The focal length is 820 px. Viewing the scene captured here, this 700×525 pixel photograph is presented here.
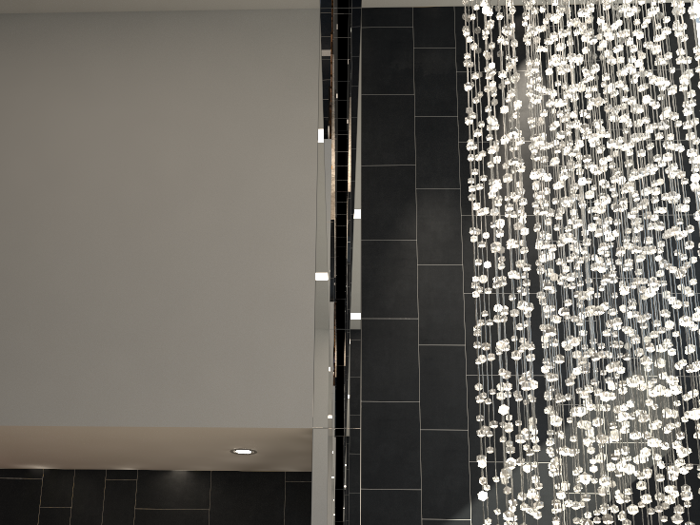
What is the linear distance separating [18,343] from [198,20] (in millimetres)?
2708

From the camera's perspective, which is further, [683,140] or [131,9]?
[131,9]

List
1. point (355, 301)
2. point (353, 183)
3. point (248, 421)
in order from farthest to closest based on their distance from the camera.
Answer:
point (353, 183)
point (355, 301)
point (248, 421)

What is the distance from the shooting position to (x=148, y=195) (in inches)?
225

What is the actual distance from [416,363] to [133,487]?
99.0 inches

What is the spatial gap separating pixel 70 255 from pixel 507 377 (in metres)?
3.11

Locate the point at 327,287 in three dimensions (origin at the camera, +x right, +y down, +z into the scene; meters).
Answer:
(-0.15, 0.17, 5.43)

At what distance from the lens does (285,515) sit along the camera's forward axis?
6.01 meters

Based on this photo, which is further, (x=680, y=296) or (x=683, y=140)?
(x=683, y=140)

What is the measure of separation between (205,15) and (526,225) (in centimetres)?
279

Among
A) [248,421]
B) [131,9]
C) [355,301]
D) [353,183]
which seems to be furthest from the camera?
[131,9]

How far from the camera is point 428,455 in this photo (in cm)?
494

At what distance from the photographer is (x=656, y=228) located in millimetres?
3994

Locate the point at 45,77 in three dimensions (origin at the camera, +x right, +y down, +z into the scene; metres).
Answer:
(-2.18, -1.30, 6.14)

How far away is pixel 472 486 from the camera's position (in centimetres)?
486

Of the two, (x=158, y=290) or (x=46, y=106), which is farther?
(x=46, y=106)

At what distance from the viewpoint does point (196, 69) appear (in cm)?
618

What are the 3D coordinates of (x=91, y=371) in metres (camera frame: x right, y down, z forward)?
(-1.65, 0.68, 5.16)

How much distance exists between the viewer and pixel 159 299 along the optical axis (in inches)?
212

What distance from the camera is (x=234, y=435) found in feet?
17.0

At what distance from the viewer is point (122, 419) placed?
502 centimetres

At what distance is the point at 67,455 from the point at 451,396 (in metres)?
2.81

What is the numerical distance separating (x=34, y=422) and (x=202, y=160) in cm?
212
